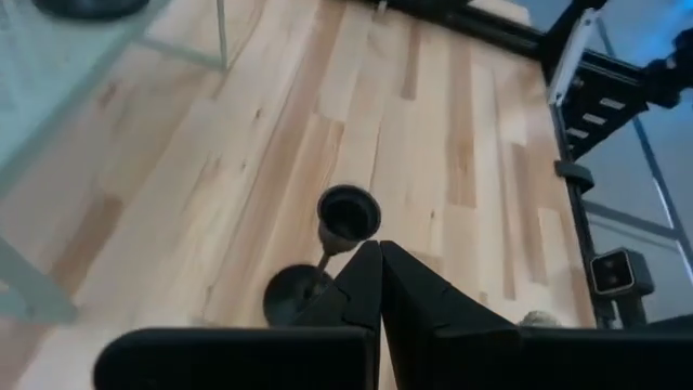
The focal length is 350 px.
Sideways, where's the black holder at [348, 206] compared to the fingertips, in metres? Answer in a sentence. Seen from the wrist camera, the black holder at [348, 206] is offset from the fingertips by 0.011 metres left.
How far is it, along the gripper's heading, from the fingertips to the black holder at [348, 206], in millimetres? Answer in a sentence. Projected onto the approach axis, the distance from the fingertips to the black holder at [348, 206] comes to 73 millimetres.
